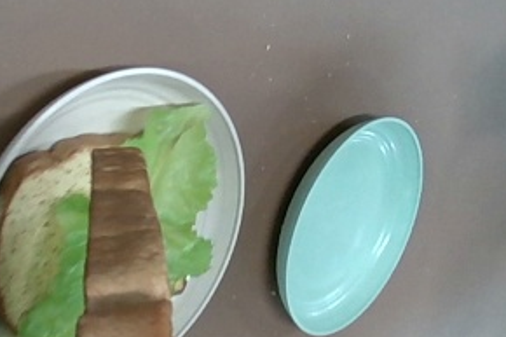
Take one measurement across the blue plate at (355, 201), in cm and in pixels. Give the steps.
Real span ≈ 19.9 cm
Opposite edges: (298, 324), (400, 121)
Span in pixels = √((400 - 298)² + (324 - 121)²) = 227 px
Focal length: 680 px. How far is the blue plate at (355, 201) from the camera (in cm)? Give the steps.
Distance from the camera = focal length × real span / span in pixels = 680 × 19.9 / 227 = 59.6 cm
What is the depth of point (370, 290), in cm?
66.6
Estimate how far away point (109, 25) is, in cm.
37.0
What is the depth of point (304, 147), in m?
0.542
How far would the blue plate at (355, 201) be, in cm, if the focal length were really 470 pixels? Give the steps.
Distance from the camera = focal length × real span / span in pixels = 470 × 19.9 / 227 = 41.2 cm
